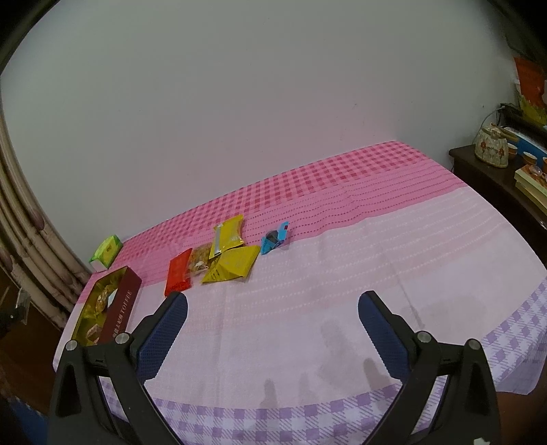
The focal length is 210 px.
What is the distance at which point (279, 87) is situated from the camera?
43.3 cm

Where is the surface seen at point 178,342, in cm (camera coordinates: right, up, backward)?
(-14.0, -16.4, -26.1)

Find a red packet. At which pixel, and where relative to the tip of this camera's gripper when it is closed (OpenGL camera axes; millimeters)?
[177,272], offset (-185, -40, -244)

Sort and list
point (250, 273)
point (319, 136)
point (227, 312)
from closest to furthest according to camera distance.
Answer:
point (227, 312) → point (250, 273) → point (319, 136)

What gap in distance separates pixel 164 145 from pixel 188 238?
28.1 cm

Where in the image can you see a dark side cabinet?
(496, 177)

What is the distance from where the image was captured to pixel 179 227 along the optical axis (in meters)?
0.565

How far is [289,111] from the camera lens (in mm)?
472

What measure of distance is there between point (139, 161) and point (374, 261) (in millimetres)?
660

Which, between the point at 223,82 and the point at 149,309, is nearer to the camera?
the point at 149,309

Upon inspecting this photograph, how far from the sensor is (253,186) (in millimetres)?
574

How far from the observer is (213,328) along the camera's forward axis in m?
0.265

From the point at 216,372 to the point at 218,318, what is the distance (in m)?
0.082

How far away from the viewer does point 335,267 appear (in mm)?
270

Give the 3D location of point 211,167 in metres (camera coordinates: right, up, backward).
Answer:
(-0.172, 0.183, -0.559)

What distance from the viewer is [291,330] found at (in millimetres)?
225

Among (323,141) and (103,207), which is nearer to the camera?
(323,141)

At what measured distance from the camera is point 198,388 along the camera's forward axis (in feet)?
0.641

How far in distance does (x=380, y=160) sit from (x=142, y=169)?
2.211 feet

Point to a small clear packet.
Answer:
(199, 262)

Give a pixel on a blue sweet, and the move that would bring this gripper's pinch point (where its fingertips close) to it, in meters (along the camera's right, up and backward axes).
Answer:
[274, 238], offset (0.001, 0.027, -0.211)
